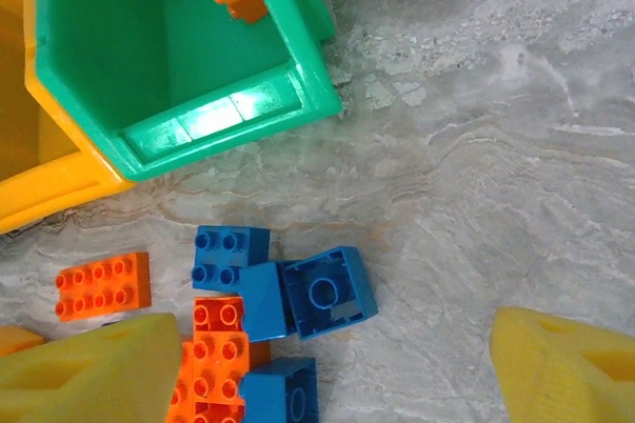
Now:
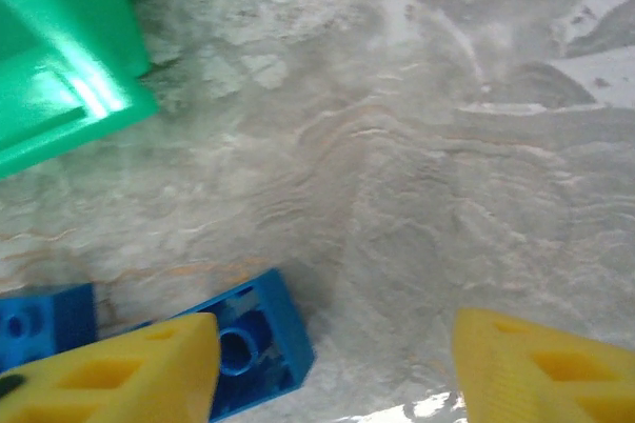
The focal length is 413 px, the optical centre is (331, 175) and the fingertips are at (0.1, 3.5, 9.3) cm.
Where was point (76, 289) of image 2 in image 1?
[261, 229]
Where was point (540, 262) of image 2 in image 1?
[612, 246]
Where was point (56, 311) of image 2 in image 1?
[251, 239]
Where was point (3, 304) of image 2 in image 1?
[219, 228]
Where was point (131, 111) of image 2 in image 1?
[327, 108]
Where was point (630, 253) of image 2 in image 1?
out of view
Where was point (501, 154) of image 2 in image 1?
[585, 162]
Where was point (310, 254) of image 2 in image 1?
[429, 223]
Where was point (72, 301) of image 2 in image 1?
[259, 236]
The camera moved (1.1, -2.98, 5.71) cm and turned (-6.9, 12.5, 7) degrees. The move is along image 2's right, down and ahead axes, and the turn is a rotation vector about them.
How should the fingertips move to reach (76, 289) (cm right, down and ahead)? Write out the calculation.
Match in image 1: (261, 229)
Lens distortion: small
Corrected for the turn = (261, 229) rotated by (6.9, -12.5, -7) degrees = (169, 195)
Disparity in y = 195 - 289 = -94 px
Pixels from centre = 195 - 175 = 20 px
Depth = (focal length * move down - pixels from centre * move ahead) / disparity = (413 * (-2.98) - 20 * 5.71) / (-94) = (-1230.74 - 114.2) / (-94) = -1344.94 / (-94) = 14.3 cm
Right of the camera = (x - centre x) * depth / focal length = (76 - 331) * 14.3 / 413 = -8.8 cm
Down from the camera = (y - centre y) * depth / focal length = (289 - 175) * 14.3 / 413 = 3.9 cm
From the fingertips = (right, down, depth) - fingertips = (-8.8, 3.9, 14.3) - (0.1, 3.5, 9.3) = (-8.9, 0.4, 5.0) cm
Between the fingers? no
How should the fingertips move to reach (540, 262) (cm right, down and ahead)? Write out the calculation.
Match in image 1: (612, 246)
Lens distortion: small
Corrected for the turn = (612, 246) rotated by (6.9, -12.5, -7) degrees = (497, 165)
Disparity in y = 165 - 262 = -97 px
Pixels from centre = 165 - 175 = -10 px
Depth = (focal length * move down - pixels from centre * move ahead) / disparity = (413 * (-2.98) - (-10) * 5.71) / (-97) = (-1230.74 - (-57.1)) / (-97) = -1173.64 / (-97) = 12.1 cm
Right of the camera = (x - centre x) * depth / focal length = (540 - 331) * 12.1 / 413 = 6.1 cm
Down from the camera = (y - centre y) * depth / focal length = (262 - 175) * 12.1 / 413 = 2.5 cm
From the fingertips = (right, down, depth) - fingertips = (6.1, 2.5, 12.1) - (0.1, 3.5, 9.3) = (6.0, -1.0, 2.8) cm
Between the fingers? no
